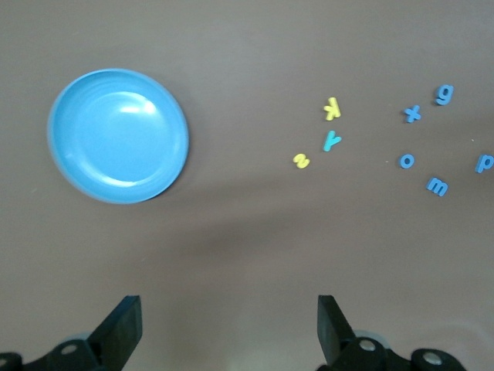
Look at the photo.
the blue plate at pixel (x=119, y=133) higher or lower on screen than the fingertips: higher
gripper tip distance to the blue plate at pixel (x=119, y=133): 15.0 in
